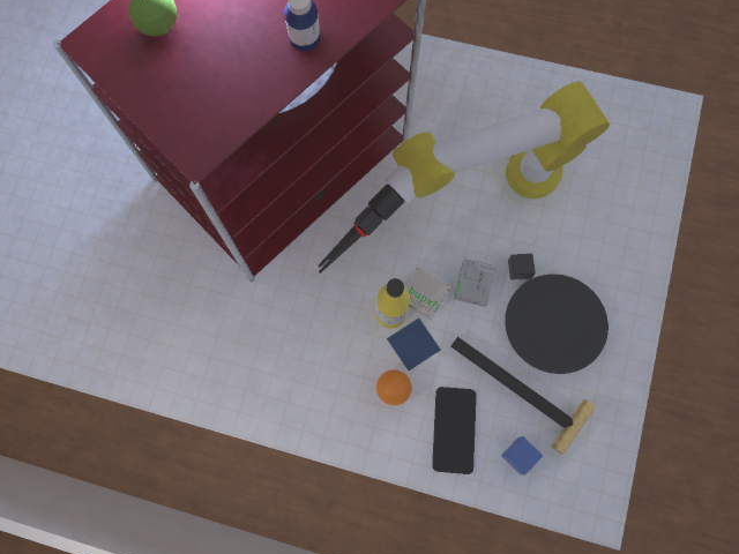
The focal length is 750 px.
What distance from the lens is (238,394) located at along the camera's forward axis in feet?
4.776

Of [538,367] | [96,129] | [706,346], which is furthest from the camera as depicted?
[706,346]

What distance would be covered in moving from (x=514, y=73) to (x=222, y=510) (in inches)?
52.80

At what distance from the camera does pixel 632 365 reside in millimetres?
1475

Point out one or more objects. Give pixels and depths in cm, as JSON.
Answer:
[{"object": "hammer", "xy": [531, 397], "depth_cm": 143.3}, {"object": "block", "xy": [522, 455], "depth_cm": 138.4}, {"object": "plate", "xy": [557, 323], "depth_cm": 149.0}, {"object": "tile", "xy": [413, 344], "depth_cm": 148.0}]

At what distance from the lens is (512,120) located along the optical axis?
4.415 ft

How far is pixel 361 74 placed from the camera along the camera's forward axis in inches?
46.85

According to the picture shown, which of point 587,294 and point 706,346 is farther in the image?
point 706,346

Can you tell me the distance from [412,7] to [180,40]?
148.3 centimetres

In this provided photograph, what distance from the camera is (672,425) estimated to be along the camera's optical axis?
2.069m

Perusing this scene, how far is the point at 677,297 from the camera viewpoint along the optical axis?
2.157 metres

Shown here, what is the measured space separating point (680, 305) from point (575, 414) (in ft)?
2.913

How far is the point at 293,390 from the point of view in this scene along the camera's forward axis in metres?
1.458

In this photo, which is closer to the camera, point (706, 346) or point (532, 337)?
point (532, 337)

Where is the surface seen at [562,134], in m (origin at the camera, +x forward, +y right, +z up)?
(1.325, 0.336, 0.249)

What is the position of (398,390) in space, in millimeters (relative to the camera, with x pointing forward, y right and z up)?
(1398, 54, -213)

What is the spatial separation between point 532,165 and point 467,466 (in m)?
0.591

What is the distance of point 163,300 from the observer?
4.926 ft
